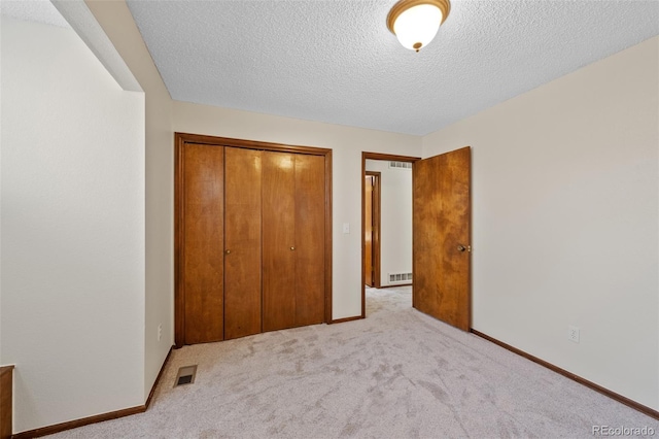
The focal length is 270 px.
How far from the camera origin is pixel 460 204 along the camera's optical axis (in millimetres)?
2938

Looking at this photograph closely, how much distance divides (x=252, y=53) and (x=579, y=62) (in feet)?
7.69

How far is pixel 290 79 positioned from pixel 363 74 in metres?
0.60

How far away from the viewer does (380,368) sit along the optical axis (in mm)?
2160

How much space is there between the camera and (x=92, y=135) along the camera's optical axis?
1.57 m

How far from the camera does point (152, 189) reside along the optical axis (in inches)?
75.3

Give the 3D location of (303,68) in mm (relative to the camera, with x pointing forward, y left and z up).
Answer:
(2023, 200, 1151)

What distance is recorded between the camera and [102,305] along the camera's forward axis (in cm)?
159

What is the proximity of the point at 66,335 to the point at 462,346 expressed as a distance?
9.92 ft

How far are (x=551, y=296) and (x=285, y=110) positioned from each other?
296cm

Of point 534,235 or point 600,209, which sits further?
point 534,235

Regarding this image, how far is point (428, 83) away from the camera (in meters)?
2.24

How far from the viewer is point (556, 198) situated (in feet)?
7.09

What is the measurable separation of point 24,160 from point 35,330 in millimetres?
941

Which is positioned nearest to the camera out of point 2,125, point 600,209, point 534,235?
point 2,125

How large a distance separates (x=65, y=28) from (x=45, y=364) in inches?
74.9

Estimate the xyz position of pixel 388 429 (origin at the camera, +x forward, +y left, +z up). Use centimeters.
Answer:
(153, -34, -120)

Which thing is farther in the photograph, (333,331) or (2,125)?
(333,331)

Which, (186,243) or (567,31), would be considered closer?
(567,31)

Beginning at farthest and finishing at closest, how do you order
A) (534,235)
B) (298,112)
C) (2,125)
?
(298,112) → (534,235) → (2,125)

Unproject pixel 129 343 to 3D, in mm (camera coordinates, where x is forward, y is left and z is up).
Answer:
(1648, 1244, -771)

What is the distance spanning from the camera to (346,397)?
5.91 feet

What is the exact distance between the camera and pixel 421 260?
3518 mm
